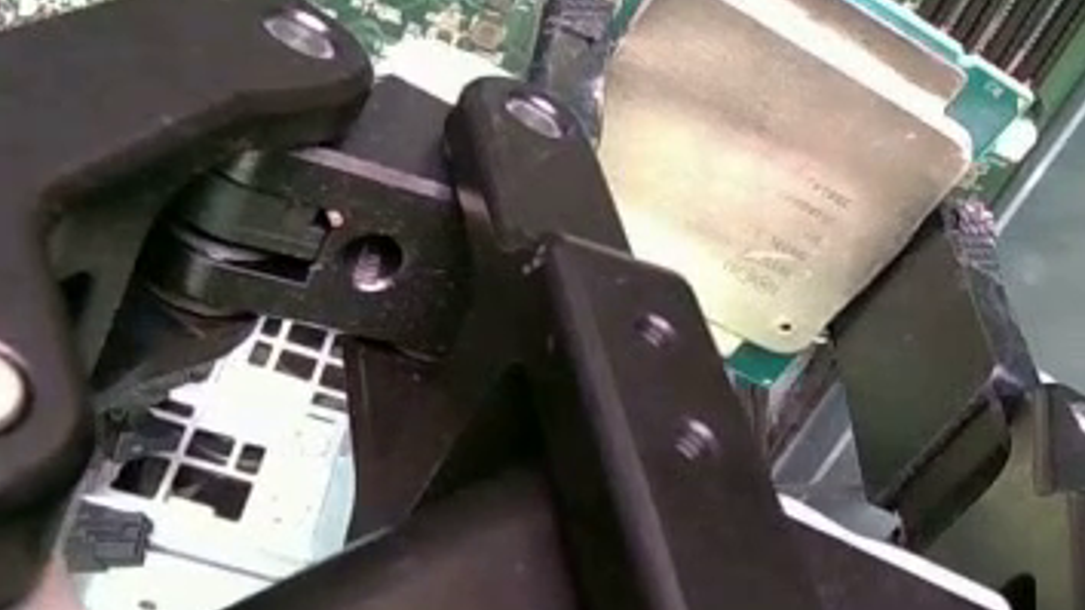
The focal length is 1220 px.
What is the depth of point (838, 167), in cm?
14.7
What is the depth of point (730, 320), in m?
0.16
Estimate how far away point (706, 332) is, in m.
0.10
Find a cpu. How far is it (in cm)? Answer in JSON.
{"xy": [795, 114], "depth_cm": 14.3}
